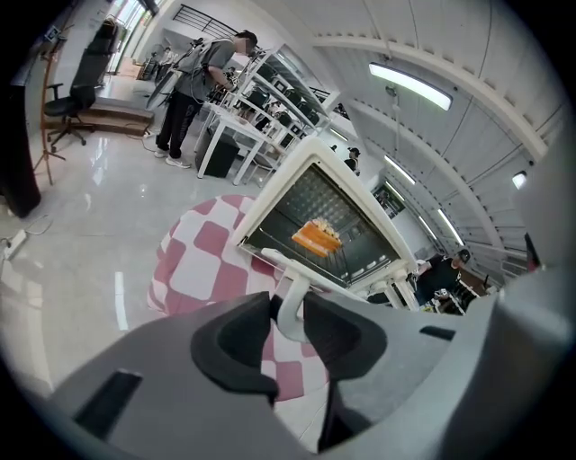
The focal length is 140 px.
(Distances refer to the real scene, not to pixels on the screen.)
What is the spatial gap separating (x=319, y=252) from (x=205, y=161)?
1.616m

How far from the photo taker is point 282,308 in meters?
0.097

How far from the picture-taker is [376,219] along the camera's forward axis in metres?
0.215

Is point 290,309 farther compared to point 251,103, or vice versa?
point 251,103

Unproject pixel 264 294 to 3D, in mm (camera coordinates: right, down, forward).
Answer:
(-17, 52, 98)

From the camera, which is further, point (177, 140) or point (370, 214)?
point (177, 140)

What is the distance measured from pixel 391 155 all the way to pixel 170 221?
5.694m

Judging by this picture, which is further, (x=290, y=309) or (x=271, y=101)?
(x=271, y=101)

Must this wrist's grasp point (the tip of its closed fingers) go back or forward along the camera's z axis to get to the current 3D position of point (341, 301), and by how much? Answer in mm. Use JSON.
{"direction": "back", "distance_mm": 29}

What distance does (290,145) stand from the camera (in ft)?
10.055

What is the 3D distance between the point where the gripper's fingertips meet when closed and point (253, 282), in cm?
19.5

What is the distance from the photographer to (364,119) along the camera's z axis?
288.4cm

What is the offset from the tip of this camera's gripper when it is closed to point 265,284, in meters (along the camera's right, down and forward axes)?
(-0.055, 0.077, 0.183)

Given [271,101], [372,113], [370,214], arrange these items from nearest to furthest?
[370,214] < [271,101] < [372,113]

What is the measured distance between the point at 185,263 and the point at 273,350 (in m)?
0.226

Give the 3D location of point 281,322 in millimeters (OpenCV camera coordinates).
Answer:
(-4, 76, 95)

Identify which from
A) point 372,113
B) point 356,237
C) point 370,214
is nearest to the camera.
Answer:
point 370,214

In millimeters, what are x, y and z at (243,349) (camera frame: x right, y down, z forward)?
(-27, 76, 65)

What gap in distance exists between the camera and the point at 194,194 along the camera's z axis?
1214 mm

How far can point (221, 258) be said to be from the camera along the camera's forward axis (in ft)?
0.859

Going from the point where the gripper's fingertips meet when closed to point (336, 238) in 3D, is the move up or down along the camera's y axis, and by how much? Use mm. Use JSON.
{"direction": "up", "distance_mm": 27}

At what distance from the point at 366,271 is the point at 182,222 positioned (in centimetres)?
48.0

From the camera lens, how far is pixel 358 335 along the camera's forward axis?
0.169ft

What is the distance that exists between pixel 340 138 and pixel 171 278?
19.665 feet

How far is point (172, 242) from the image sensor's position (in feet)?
0.686

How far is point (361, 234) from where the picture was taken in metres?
0.433

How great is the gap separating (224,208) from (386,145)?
507.5cm
